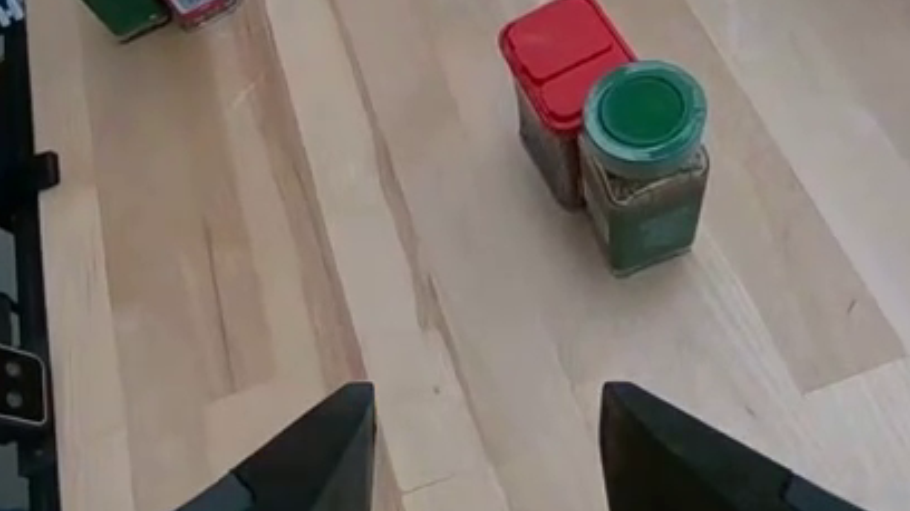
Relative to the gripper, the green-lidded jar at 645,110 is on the right.
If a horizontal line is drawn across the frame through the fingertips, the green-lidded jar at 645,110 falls above it.
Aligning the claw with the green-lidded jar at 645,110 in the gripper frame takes 2.9 in right and 0.9 in up.
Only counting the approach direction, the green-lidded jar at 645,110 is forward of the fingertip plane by 7.0 in.
